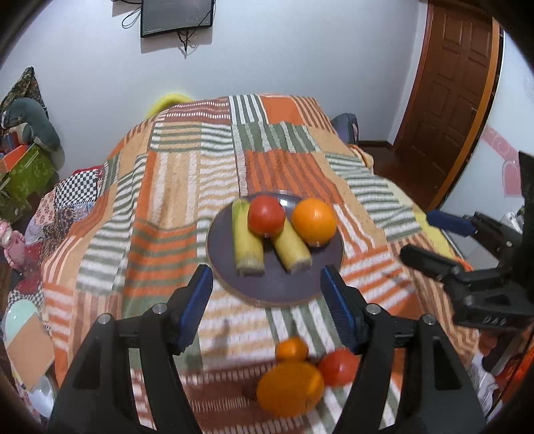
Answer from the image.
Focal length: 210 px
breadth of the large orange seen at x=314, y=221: 59 mm
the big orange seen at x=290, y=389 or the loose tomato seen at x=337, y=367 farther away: The loose tomato
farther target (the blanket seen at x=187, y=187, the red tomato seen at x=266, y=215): The blanket
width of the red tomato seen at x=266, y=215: 45 mm
